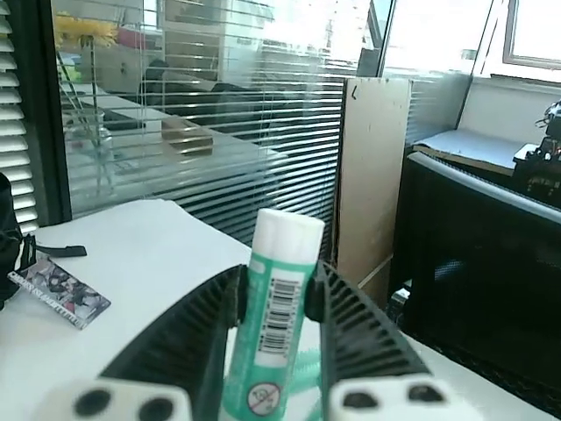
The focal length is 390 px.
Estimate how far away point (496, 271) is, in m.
0.482
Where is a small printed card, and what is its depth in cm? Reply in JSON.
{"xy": [58, 294], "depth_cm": 44.4}
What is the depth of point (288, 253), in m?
0.129
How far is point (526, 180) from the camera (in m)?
1.045
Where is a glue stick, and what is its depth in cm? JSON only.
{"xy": [273, 329], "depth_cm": 13.0}
